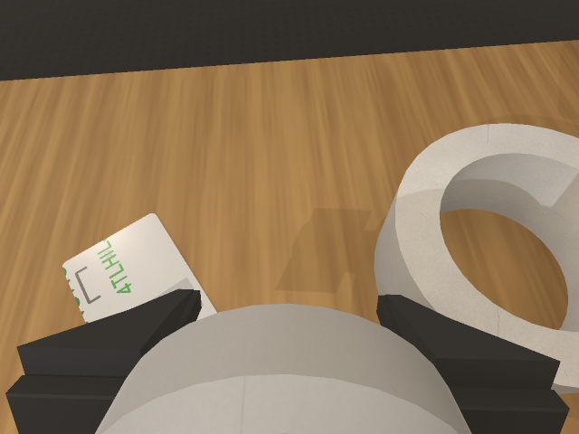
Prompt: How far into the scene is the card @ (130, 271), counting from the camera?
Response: 0.187 m

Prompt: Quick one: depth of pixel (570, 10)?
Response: 1.579 m

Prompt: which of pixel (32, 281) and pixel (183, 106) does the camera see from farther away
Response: Pixel (183, 106)

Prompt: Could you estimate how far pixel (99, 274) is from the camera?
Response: 0.186 m

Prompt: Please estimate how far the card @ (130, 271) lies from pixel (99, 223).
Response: 0.038 m

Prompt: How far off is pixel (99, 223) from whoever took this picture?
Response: 0.202 m

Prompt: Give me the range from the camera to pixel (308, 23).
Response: 1.590 m

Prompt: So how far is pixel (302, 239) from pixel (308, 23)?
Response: 1.643 m

